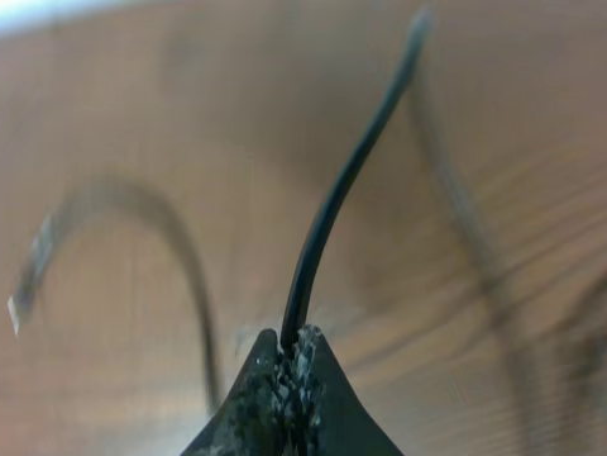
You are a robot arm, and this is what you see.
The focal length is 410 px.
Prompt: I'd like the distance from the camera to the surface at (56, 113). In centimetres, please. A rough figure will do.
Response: 32

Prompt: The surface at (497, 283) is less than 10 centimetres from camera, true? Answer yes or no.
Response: No

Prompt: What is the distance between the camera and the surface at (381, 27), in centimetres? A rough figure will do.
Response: 32

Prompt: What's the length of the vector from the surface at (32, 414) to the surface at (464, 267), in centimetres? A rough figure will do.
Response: 31

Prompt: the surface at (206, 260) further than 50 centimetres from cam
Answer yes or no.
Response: No

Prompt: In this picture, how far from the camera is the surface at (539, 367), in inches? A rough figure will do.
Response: 10

